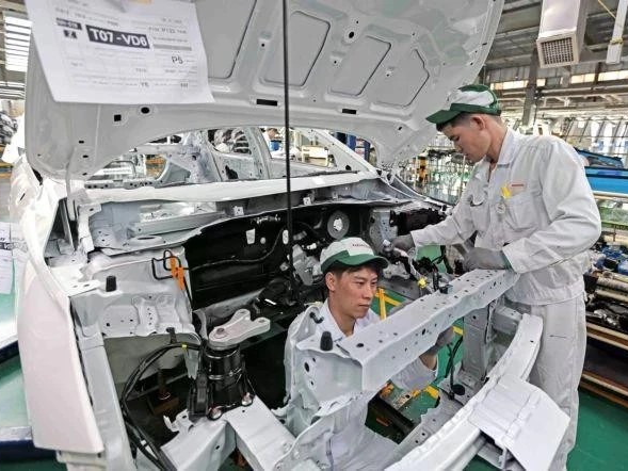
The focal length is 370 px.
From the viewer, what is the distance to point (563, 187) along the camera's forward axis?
4.97 feet

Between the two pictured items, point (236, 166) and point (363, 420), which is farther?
point (236, 166)

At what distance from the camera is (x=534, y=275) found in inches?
67.6

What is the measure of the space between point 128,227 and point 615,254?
3601 mm

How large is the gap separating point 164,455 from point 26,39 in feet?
27.0

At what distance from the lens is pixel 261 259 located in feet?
7.55

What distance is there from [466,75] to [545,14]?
5.43 ft

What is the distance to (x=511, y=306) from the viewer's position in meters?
1.85

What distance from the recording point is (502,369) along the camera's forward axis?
1.22m

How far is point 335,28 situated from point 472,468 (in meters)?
1.75

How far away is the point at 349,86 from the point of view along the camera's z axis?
2084mm

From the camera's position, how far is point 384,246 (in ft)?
7.20

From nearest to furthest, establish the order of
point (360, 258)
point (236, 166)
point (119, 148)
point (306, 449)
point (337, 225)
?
point (306, 449) < point (360, 258) < point (119, 148) < point (337, 225) < point (236, 166)

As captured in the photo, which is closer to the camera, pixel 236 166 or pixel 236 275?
pixel 236 275

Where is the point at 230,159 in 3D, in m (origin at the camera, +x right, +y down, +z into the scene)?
(-1.03, -0.95, 4.60)

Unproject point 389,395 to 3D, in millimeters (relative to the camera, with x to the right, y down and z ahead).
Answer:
(509, 1075, 2448)

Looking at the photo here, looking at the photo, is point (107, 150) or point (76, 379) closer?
point (76, 379)

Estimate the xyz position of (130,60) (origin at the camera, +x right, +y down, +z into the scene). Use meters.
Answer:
(-0.56, -0.54, 1.15)

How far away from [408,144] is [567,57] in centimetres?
168

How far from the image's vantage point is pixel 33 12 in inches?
37.6

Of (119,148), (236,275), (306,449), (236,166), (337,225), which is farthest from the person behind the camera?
(236,166)

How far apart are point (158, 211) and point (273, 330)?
1.00 meters

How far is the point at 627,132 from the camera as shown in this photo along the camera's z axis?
10598mm
